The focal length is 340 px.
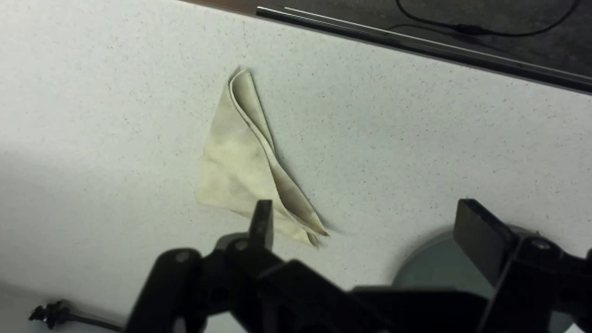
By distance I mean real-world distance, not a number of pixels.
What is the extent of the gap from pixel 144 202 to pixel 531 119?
21.23 inches

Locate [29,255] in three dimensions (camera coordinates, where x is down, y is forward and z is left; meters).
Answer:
(0.164, 0.636, 0.500)

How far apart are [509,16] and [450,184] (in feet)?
3.135

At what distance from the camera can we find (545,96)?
373mm

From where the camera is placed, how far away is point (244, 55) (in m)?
0.404

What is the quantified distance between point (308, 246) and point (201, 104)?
261 millimetres

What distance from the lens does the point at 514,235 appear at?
0.419 ft

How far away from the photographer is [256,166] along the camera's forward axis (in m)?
0.456

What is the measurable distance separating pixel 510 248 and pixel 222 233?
0.466m

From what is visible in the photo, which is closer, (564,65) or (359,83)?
(359,83)

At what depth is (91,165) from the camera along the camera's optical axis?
0.516m

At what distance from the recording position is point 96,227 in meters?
0.576

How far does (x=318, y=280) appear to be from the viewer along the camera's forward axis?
3.57 inches

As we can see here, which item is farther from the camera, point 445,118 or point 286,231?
point 286,231

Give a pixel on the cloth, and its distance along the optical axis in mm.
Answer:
(231, 162), 463 mm

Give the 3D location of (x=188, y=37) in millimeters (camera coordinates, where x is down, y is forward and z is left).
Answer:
(-155, 405, 129)

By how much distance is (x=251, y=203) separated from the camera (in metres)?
0.495

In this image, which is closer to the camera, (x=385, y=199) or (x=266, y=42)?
(x=266, y=42)
